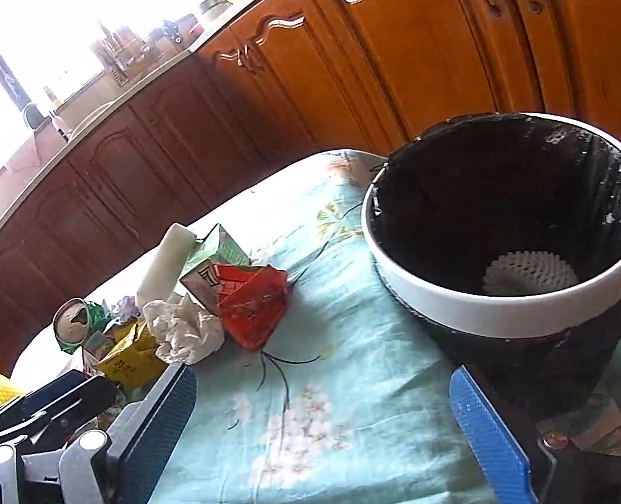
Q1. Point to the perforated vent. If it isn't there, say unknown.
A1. unknown

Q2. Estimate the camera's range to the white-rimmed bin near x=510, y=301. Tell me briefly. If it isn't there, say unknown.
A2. Around 14.3 cm.

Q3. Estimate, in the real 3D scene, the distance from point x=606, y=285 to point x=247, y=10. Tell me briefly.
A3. They're about 110.4 cm apart.

